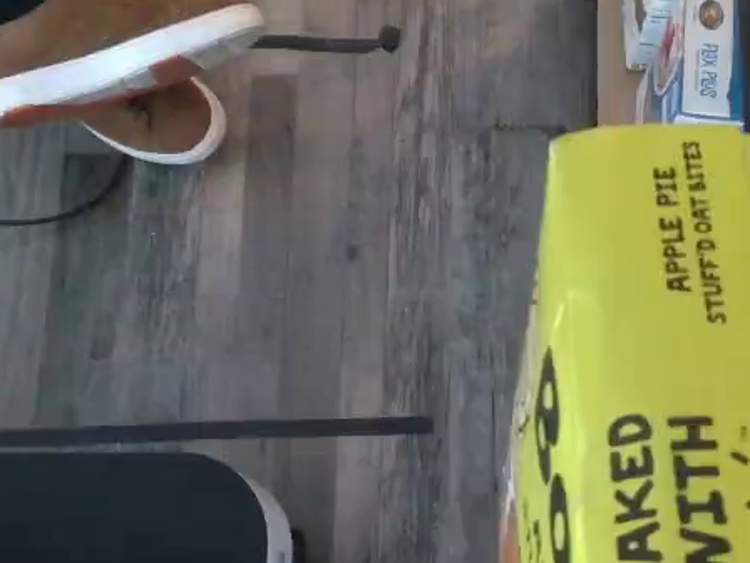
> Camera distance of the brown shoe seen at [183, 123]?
43.6 inches.
